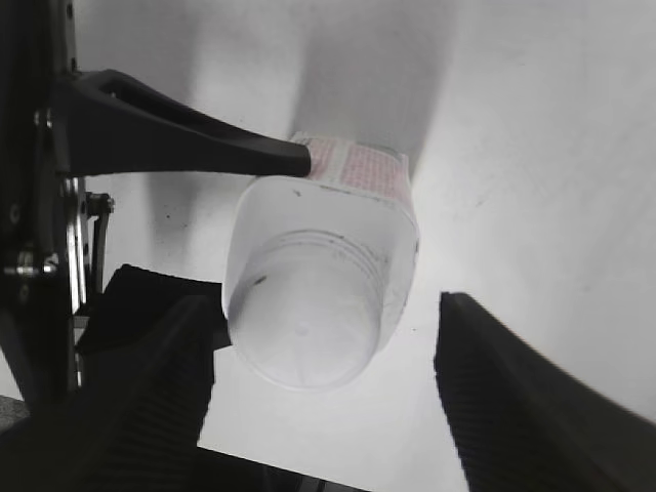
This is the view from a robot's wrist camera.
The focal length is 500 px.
Input: What is the projected distance from the fingertips to the cap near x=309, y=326 along the approach direction?
Output: around 5 mm
Input: How far laterally do the gripper fingers have to travel to be aligned with the cap?
Output: left by 4 mm
